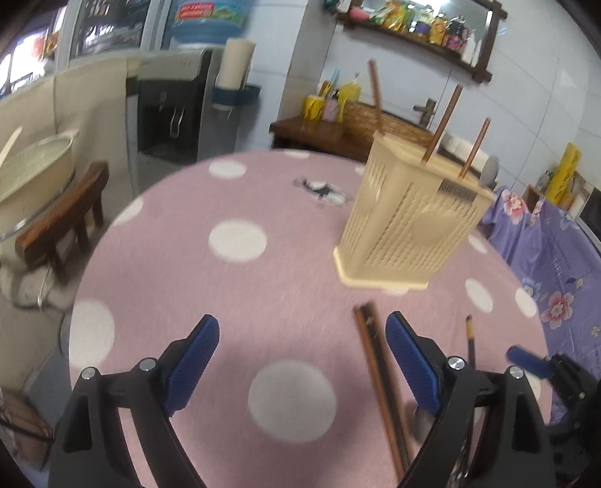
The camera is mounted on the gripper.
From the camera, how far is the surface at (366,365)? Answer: 0.191 m
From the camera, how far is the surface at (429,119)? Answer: 0.919 m
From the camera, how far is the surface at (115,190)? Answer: 0.720 m
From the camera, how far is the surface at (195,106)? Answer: 0.579 m
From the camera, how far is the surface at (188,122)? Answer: 0.617 m
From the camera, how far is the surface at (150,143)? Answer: 0.716 m
